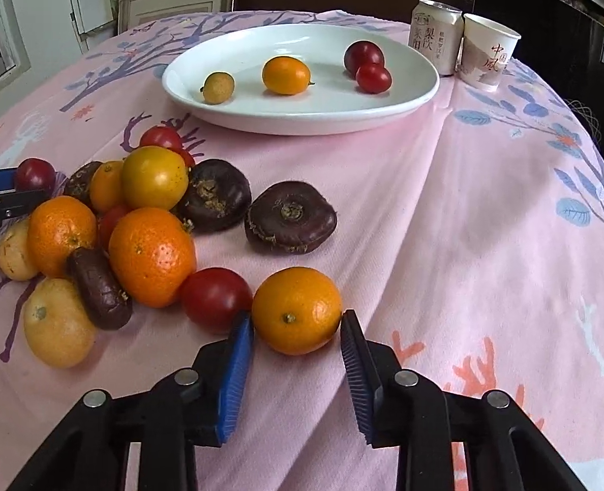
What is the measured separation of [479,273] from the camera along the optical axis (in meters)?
0.148

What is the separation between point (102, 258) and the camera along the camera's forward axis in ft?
0.403

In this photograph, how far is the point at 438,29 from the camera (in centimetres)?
26.7

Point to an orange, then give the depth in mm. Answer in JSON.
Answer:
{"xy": [296, 308], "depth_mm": 108}

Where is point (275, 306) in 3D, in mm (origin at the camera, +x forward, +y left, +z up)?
(109, 9, -22)

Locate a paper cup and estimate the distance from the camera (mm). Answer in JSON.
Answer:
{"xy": [489, 51], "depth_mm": 253}

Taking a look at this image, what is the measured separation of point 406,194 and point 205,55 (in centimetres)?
26.9

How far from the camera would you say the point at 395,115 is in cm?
19.5

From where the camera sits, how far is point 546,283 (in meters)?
0.142

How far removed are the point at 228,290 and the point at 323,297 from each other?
0.128ft

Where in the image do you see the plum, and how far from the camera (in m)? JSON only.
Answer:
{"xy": [35, 173], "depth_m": 0.169}

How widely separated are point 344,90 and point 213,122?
5.15 inches

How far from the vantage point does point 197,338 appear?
0.133 meters

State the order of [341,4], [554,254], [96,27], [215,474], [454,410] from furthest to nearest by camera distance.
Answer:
[96,27]
[341,4]
[554,254]
[215,474]
[454,410]

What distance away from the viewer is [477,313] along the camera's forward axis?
0.136 metres

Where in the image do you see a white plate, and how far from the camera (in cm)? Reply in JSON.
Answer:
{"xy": [244, 51], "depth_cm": 31.6}

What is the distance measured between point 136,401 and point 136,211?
0.089 metres

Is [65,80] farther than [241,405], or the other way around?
[65,80]

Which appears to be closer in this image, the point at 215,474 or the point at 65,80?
the point at 215,474

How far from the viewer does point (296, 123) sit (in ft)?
0.607

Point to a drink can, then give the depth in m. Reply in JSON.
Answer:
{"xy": [436, 35], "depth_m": 0.275}

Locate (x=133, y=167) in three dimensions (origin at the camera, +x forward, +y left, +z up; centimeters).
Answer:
(14.0, 8.6, 4.0)
